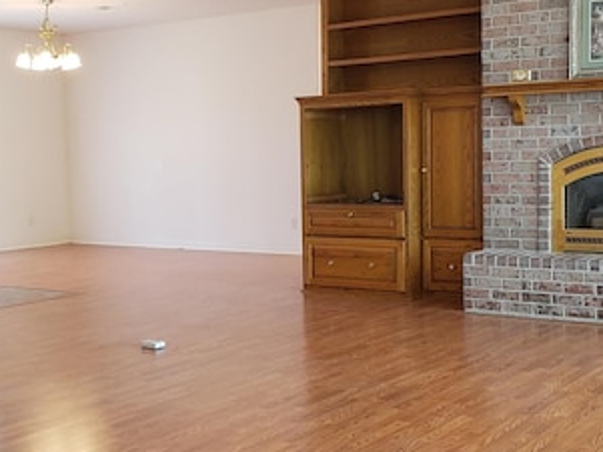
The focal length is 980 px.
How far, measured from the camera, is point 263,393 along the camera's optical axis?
15.1ft

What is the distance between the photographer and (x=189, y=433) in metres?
3.97

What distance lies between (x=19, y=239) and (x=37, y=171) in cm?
90

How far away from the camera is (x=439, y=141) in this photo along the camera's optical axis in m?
7.55

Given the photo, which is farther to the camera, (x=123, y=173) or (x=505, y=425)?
(x=123, y=173)

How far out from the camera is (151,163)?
1173 centimetres

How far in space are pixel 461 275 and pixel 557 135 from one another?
50.6 inches

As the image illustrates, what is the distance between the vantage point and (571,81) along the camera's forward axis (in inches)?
263

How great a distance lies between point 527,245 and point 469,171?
74 centimetres

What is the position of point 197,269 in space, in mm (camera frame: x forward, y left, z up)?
(9529, 1018, -421)

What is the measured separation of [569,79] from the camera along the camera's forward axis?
267 inches

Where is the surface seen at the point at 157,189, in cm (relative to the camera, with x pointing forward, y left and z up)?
(1172, 174, 45)

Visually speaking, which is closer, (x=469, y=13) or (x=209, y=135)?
(x=469, y=13)

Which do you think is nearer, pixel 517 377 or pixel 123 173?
pixel 517 377

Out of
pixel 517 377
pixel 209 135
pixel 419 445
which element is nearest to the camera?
pixel 419 445

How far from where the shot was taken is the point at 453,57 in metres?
7.95

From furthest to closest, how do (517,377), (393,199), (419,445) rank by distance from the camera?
(393,199)
(517,377)
(419,445)

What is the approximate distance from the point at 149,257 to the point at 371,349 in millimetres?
5519

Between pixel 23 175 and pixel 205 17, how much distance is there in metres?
3.08

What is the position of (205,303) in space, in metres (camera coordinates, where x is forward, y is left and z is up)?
(7.37, 0.73, -0.58)

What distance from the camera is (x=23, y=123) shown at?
38.9ft

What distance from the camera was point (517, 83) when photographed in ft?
22.7

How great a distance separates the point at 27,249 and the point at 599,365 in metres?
8.24
